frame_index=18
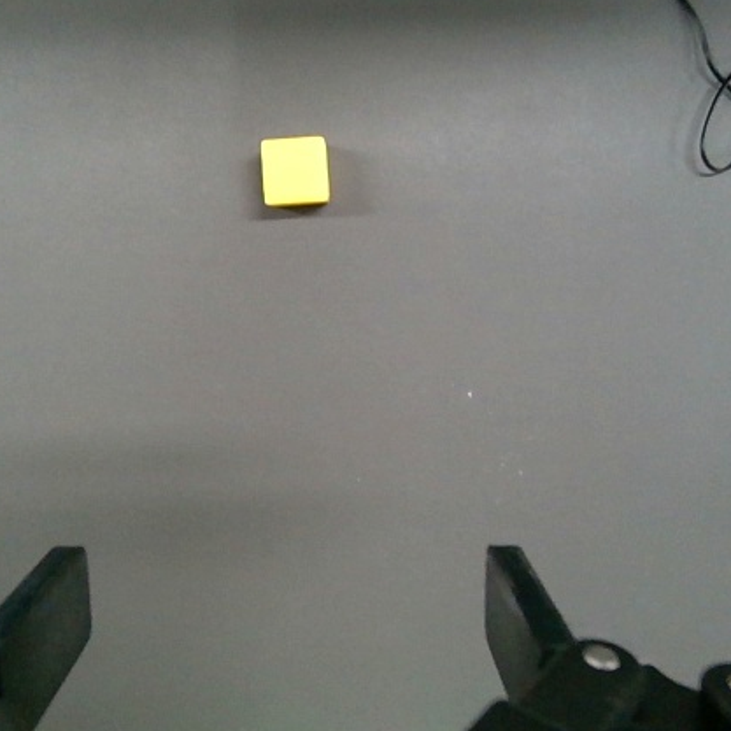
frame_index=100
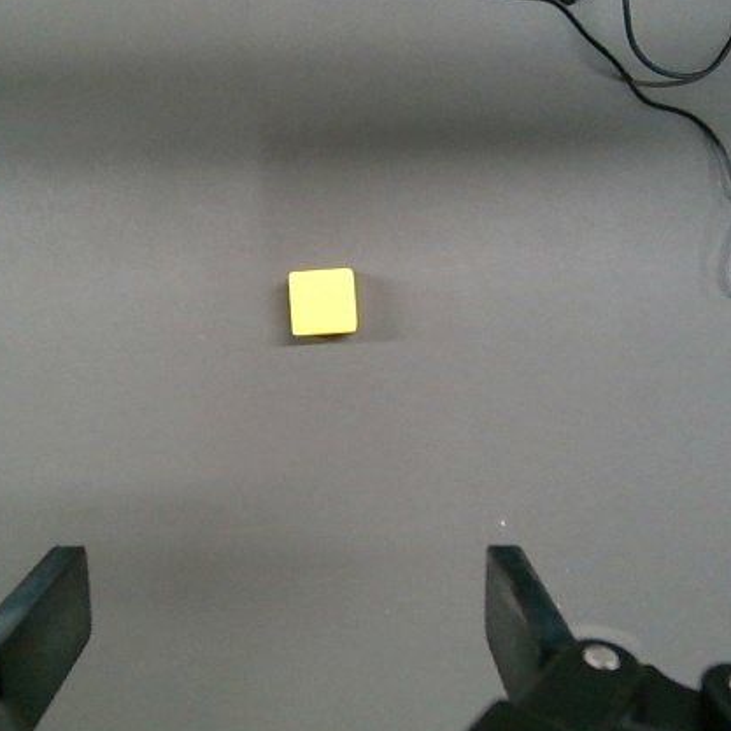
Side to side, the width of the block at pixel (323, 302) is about 0.054 m.
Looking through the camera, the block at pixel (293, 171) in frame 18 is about 0.524 m away.
